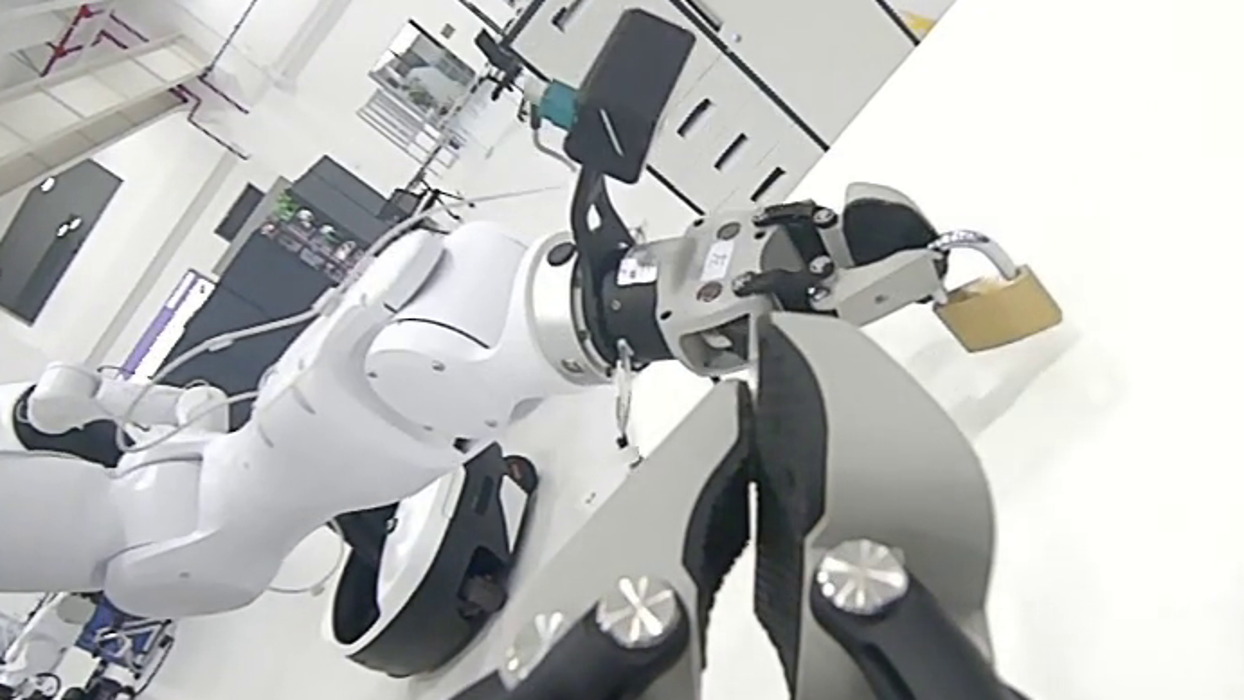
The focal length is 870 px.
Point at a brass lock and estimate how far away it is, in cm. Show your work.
Position in the image: (989, 315)
Edge pixels: (945, 327), (1016, 265)
Span in the image = √((1016 - 945)² + (327 - 265)²) = 94 px
Physical span ≈ 3.8 cm
Depth = focal length · physical span / span in the image = 870 · 3.8 / 94 = 35.2 cm
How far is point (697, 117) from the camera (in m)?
2.374
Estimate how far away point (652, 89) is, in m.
0.321
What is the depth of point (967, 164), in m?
0.503
